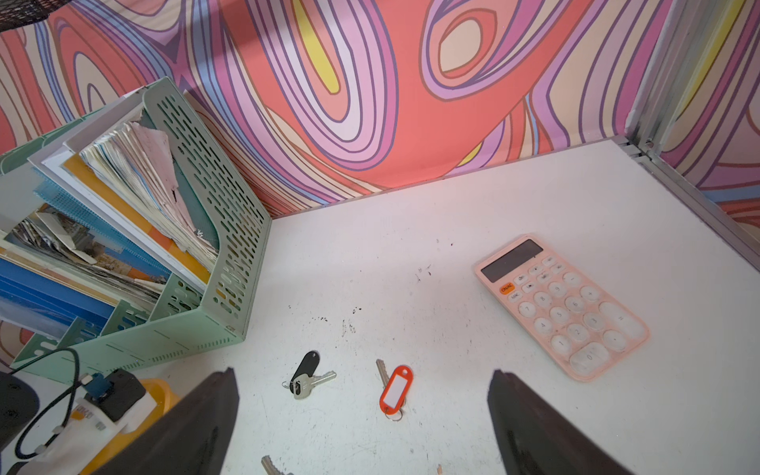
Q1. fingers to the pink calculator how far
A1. 27.6 cm

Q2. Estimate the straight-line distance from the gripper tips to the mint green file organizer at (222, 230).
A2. 39.5 cm

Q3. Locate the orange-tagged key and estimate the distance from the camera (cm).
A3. (394, 390), 28.6 cm

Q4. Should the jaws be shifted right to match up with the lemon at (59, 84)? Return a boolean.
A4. Can't see any lemon

